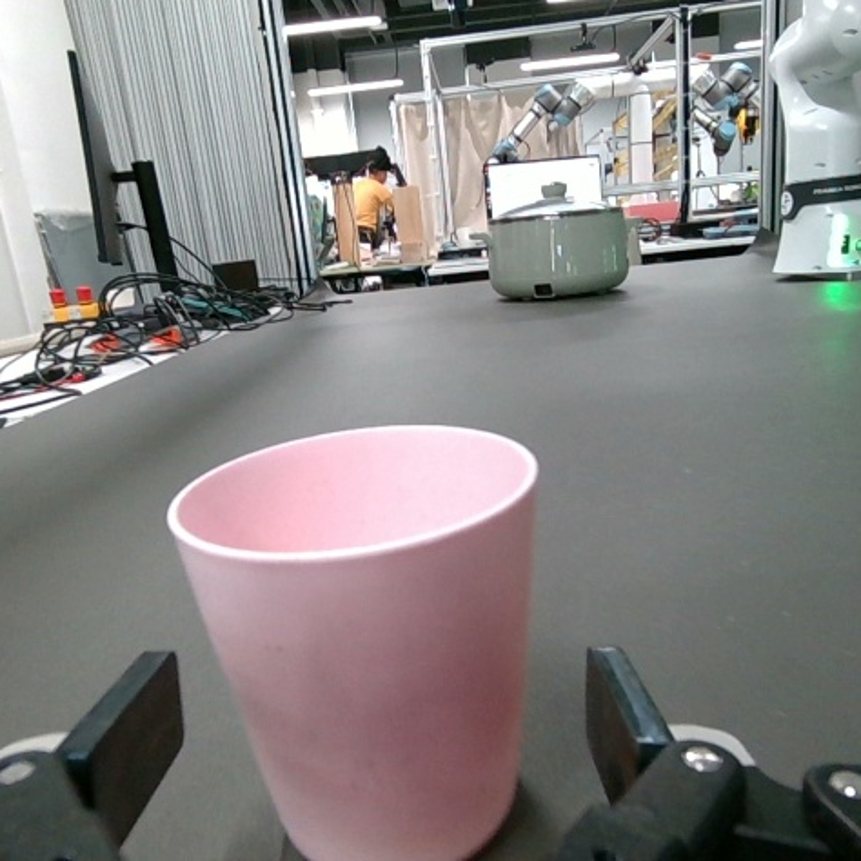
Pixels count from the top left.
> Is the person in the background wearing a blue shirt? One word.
No
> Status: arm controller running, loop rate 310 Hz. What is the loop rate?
310 Hz
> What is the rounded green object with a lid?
It is a cooking pot.
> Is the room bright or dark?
Brightly lit
> Could you estimate how far the pink cup at (364, 625) is from the fingertips of the gripper (inches)? Format: JSON
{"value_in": 2.2}
